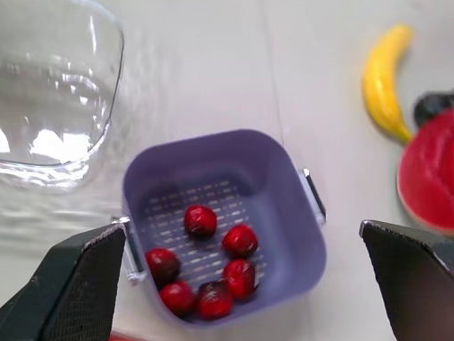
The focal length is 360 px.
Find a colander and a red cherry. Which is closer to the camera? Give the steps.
Colander: pixel (238, 172), depth ≈ 34.6 cm
Red cherry: pixel (240, 240), depth ≈ 30.7 cm
Comparison: 30.7 < 34.6
Closer to the camera: red cherry
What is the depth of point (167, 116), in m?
0.35
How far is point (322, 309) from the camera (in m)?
0.33
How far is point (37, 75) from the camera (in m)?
0.33
